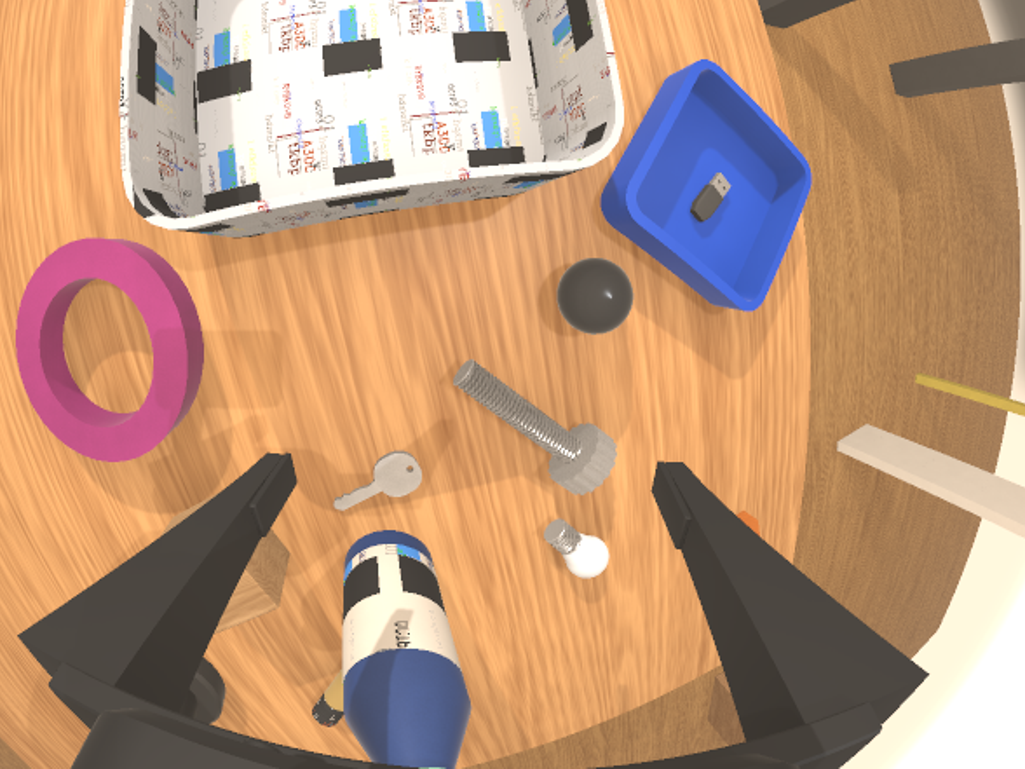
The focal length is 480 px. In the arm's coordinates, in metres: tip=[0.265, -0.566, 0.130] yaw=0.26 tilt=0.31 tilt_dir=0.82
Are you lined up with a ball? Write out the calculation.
Ball: at (595, 295)
Where the gripper would land: (419, 363)
Error right in the image: about 0.079 m
Error up in the image: about 0.038 m
Image right, in the arm's axes = (cos(yaw), sin(yaw)) = (cos(0.26), sin(0.26)) = (0.966, 0.257)
Image up, in the arm's axes = (-sin(yaw), cos(yaw)) = (-0.257, 0.966)
Move = error right * image right + error up * image up = 0.079 * (0.966, 0.257) + 0.038 * (-0.257, 0.966) = (0.067, 0.057) m
Goal = tip + move = (0.265, -0.566) + (0.067, 0.057) = (0.332, -0.509) m
Distance to move = sqrt(0.067^2 + 0.057^2) = 0.088 m
Lined up (within 0.02 m)? 0.088 >= 0.02, so no
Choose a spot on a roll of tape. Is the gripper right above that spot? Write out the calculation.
Roll of tape: at (166, 330)
Where the gripper would land: (419, 363)
Error right in the image: about -0.125 m
Error up in the image: about 0.026 m
Image right, in the arm's axes = (cos(yaw), sin(yaw)) = (cos(0.26), sin(0.26)) = (0.966, 0.257)
Image up, in the arm's axes = (-sin(yaw), cos(yaw)) = (-0.257, 0.966)
Move = error right * image right + error up * image up = -0.125 * (0.966, 0.257) + 0.026 * (-0.257, 0.966) = (-0.127, -0.007) m
Goal = tip + move = (0.265, -0.566) + (-0.127, -0.007) = (0.138, -0.573) m
Distance to move = sqrt((-0.127)^2 + (-0.007)^2) = 0.127 m
Lined up (within 0.02 m)? 0.127 >= 0.02, so no
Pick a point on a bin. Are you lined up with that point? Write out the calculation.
Bin: at (358, 74)
Where the gripper would land: (419, 363)
Error right in the image: about -0.033 m
Error up in the image: about 0.151 m
Image right, in the arm's axes = (cos(yaw), sin(yaw)) = (cos(0.26), sin(0.26)) = (0.966, 0.257)
Image up, in the arm's axes = (-sin(yaw), cos(yaw)) = (-0.257, 0.966)
Move = error right * image right + error up * image up = -0.033 * (0.966, 0.257) + 0.151 * (-0.257, 0.966) = (-0.071, 0.137) m
Goal = tip + move = (0.265, -0.566) + (-0.071, 0.137) = (0.194, -0.429) m
Distance to move = sqrt((-0.071)^2 + 0.137^2) = 0.154 m
Lined up (within 0.02 m)? 0.154 >= 0.02, so no
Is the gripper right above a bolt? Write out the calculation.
Bolt: at (574, 454)
Where the gripper would land: (419, 363)
Error right in the image: about 0.078 m
Error up in the image: about -0.048 m
Image right, in the arm's axes = (cos(yaw), sin(yaw)) = (cos(0.26), sin(0.26)) = (0.966, 0.257)
Image up, in the arm's axes = (-sin(yaw), cos(yaw)) = (-0.257, 0.966)
Move = error right * image right + error up * image up = 0.078 * (0.966, 0.257) + (-0.048) * (-0.257, 0.966) = (0.088, -0.026) m
Goal = tip + move = (0.265, -0.566) + (0.088, -0.026) = (0.353, -0.592) m
Distance to move = sqrt(0.088^2 + (-0.026)^2) = 0.092 m
Lined up (within 0.02 m)? 0.092 >= 0.02, so no
